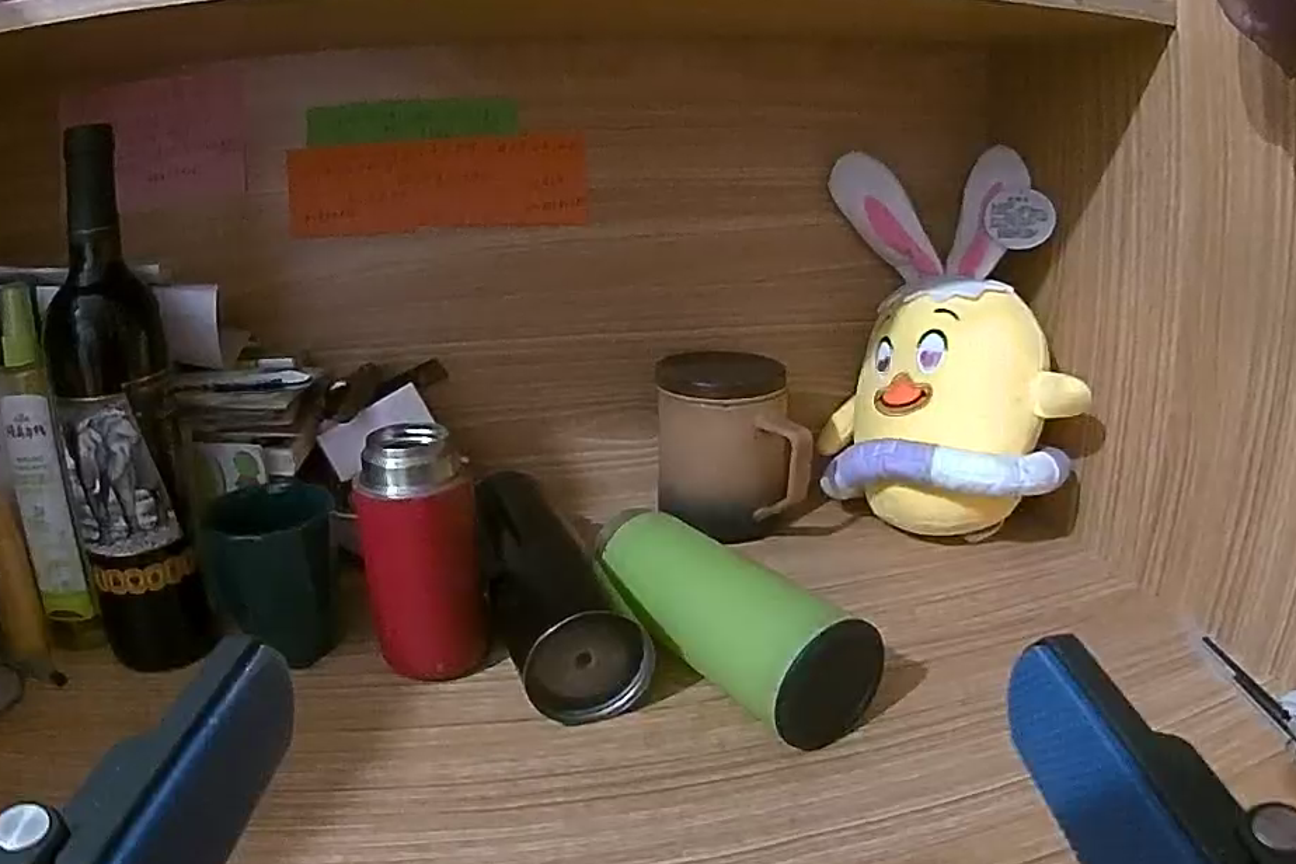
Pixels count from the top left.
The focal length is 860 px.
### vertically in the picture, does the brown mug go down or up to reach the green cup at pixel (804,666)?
down

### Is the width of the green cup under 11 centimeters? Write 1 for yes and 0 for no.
1

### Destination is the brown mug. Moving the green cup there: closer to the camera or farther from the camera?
farther

